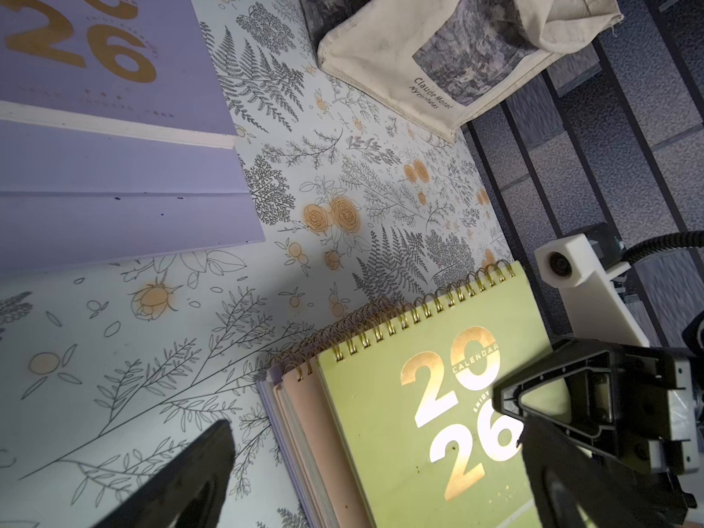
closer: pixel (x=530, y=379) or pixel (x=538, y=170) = pixel (x=530, y=379)
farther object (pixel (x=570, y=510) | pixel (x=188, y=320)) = pixel (x=188, y=320)
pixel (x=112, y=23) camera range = 0.20 m
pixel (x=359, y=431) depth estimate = 0.17 m
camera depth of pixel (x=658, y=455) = 0.16 m
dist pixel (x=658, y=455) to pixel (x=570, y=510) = 0.16 m
